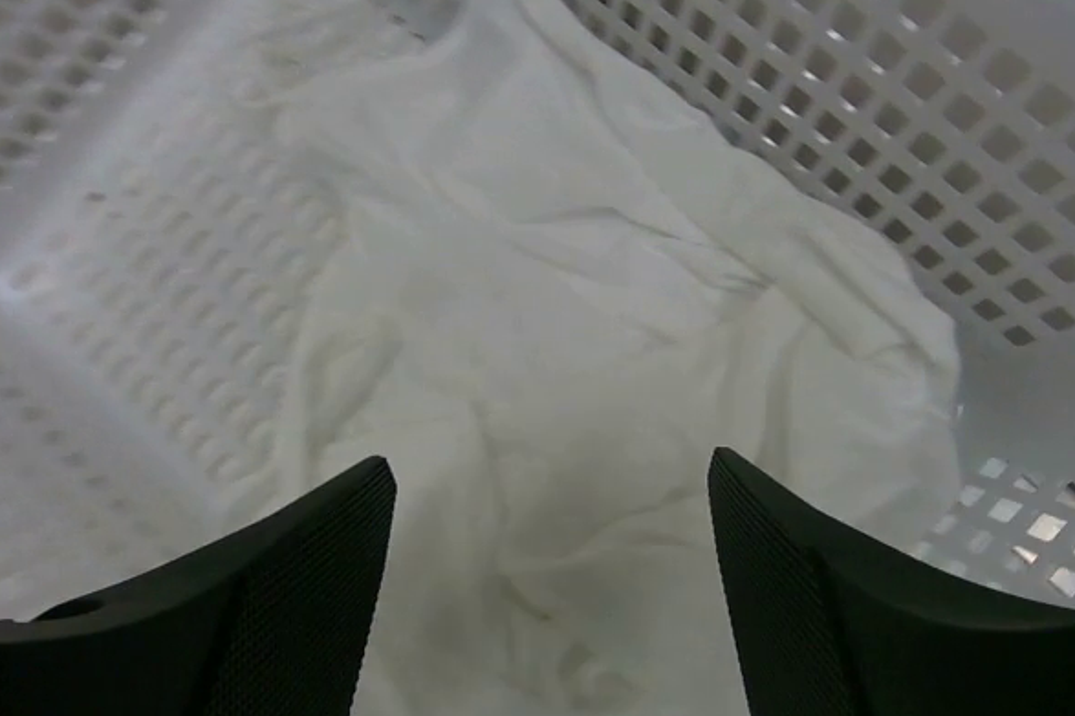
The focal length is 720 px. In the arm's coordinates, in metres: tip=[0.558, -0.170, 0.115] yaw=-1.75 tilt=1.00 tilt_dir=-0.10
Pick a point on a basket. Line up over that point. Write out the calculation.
Basket: pixel (863, 96)
Going straight down, the gripper lands at: (591, 466)
Offset right in the image: about 0.074 m
Offset up in the image: about 0.089 m
Image right, in the arm's axes = (cos(yaw), sin(yaw)) = (cos(-1.75), sin(-1.75)) = (-0.178, -0.984)
Image up, in the arm's axes = (-sin(yaw), cos(yaw)) = (0.984, -0.178)
Move = offset right * image right + offset up * image up = 0.074 * (-0.178, -0.984) + 0.089 * (0.984, -0.178) = (0.074, -0.089) m
Goal = tip + move = (0.558, -0.170) + (0.074, -0.089) = (0.632, -0.259) m
Length of the move = sqrt(0.074^2 + (-0.089)^2) = 0.116 m
Already lined up (within 0.02 m)? 0.116 >= 0.02, so no
